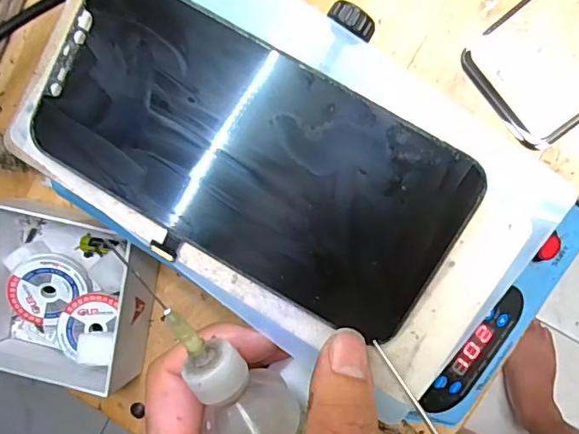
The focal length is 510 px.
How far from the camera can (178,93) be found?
0.185 m

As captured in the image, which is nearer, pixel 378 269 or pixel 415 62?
pixel 378 269

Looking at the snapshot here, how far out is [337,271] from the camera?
0.180m

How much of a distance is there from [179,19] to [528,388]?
93.8 centimetres

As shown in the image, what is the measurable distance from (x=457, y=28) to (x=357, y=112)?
0.166 metres

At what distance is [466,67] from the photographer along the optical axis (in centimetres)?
30.0

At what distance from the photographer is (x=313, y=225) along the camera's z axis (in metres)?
0.179

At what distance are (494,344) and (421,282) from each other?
10.4 centimetres

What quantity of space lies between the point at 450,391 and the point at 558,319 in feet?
2.733

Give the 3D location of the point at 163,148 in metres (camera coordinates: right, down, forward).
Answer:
(-0.046, -0.025, 0.189)

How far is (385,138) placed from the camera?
171 mm

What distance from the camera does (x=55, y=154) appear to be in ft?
0.647

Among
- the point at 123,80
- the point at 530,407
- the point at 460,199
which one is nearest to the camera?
the point at 460,199

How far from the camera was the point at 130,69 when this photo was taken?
188mm

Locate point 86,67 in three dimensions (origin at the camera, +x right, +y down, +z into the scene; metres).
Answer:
(-0.074, -0.054, 0.193)

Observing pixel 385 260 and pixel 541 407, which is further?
pixel 541 407

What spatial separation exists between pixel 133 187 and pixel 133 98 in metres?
0.032

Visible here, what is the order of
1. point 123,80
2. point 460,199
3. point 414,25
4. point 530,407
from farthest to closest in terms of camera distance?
point 530,407 → point 414,25 → point 123,80 → point 460,199

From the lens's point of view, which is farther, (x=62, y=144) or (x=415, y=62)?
(x=415, y=62)

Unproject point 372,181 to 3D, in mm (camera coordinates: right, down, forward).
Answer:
(28, -12, 174)

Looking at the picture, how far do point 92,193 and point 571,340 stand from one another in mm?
999

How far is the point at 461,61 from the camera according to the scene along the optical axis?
30.0 cm

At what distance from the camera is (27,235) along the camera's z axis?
35.3cm
